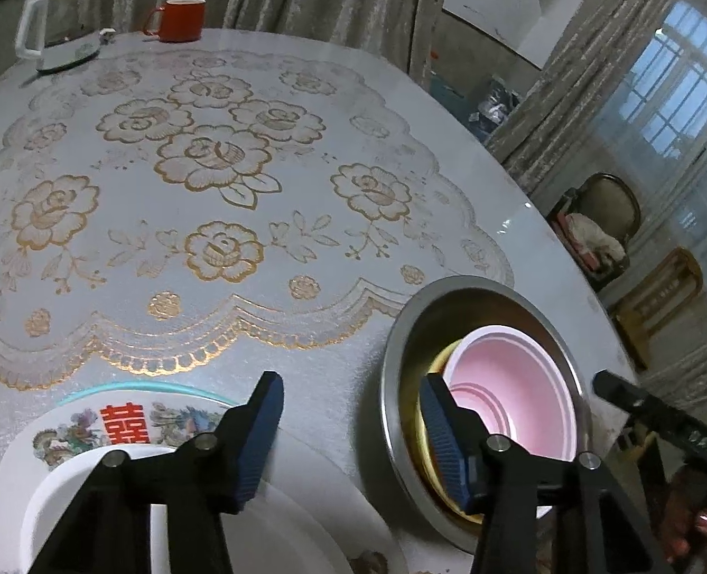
> Locate the pink bowl with one point.
(x=511, y=387)
> For this image, is the camera closer to the spot at (x=576, y=285) or not, when compared with the steel bowl?
No.
> Do you have the white plate in sight?
Yes.
> What's the depth of the table seen at (x=333, y=146) in this frame (mm)?
328 mm.
